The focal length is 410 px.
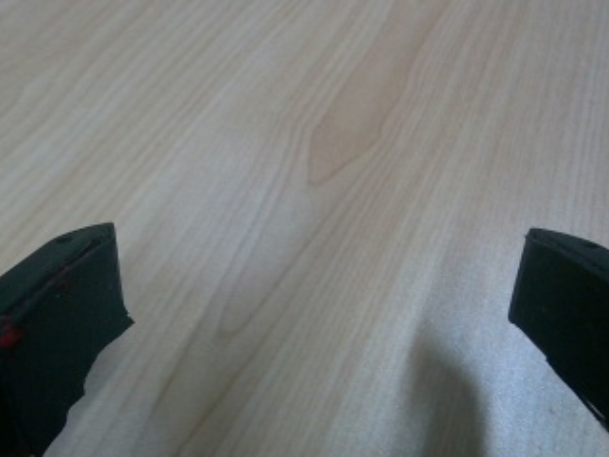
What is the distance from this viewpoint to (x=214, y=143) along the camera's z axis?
15.1 cm

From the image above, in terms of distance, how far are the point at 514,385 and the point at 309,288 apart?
0.059 metres

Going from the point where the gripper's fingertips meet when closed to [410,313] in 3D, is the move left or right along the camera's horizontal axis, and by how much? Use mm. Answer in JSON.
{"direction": "right", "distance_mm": 27}

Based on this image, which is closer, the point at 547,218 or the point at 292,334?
the point at 292,334

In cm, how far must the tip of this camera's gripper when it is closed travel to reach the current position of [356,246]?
2.1

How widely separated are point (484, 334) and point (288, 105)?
0.347ft

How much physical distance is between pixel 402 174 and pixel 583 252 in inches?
2.93

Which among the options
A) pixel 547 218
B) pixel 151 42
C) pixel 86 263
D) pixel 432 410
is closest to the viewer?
pixel 86 263

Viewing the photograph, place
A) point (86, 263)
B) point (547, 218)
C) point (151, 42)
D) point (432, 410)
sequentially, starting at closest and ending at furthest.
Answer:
point (86, 263), point (432, 410), point (547, 218), point (151, 42)

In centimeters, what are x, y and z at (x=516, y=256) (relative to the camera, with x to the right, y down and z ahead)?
(6.4, 0.8, 12.9)

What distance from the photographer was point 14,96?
0.163 metres

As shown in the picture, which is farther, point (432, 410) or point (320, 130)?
point (320, 130)

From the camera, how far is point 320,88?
0.168 meters

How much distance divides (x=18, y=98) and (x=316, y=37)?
0.130 meters

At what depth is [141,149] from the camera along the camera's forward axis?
14.9 centimetres

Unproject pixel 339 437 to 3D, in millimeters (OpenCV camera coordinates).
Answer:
(8, 51, 101)

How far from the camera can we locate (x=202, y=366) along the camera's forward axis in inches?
4.26

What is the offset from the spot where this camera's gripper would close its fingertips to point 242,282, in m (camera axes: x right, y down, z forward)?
(-0.021, 0.008, 0.008)

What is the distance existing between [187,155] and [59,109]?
6.1 cm

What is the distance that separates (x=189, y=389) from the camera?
10.5 cm

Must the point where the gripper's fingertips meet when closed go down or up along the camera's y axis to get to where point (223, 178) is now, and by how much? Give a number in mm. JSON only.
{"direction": "up", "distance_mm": 25}

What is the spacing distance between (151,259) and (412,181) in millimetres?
90

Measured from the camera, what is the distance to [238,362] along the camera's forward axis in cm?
10.9

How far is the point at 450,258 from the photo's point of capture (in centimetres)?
12.8

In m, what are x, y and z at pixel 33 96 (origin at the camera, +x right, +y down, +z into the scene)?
(-0.113, -0.055, 0.163)

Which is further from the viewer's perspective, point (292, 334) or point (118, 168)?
point (118, 168)

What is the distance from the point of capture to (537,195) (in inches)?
5.59
